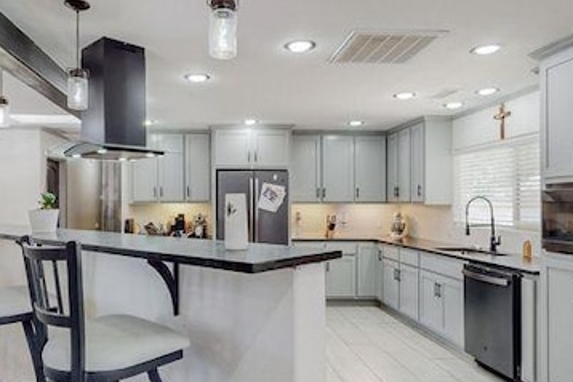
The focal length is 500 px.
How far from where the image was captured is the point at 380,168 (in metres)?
6.83

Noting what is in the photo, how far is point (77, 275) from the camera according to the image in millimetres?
1488

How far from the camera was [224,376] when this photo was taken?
1.78 meters

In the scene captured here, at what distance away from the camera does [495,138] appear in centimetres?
509

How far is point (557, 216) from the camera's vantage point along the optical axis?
333 cm

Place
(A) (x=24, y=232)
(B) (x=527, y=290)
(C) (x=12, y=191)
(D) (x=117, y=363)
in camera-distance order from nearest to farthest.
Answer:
(D) (x=117, y=363)
(A) (x=24, y=232)
(B) (x=527, y=290)
(C) (x=12, y=191)

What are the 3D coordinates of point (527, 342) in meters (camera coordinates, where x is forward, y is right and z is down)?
(3.61, 1.69, 1.08)

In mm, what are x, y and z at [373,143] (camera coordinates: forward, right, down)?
(6842, 1163, -643)

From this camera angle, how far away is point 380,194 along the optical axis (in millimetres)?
6802

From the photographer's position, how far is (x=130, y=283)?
222cm

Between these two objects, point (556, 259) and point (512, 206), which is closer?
point (556, 259)

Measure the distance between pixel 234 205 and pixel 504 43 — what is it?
2424 mm

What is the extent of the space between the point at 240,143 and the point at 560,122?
151 inches

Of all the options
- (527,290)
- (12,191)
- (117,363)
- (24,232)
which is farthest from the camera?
(12,191)

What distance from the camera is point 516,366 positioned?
370 cm

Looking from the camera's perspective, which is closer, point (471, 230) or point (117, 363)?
point (117, 363)

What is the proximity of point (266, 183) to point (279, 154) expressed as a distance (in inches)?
16.1

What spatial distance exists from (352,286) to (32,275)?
16.7ft

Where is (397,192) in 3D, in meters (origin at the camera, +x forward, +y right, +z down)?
(6.56, 1.43, 0.03)

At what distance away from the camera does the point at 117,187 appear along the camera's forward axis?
23.0 ft

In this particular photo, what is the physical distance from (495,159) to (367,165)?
1.92m

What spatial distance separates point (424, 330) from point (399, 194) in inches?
76.4

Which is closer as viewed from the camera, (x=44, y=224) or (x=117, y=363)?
(x=117, y=363)
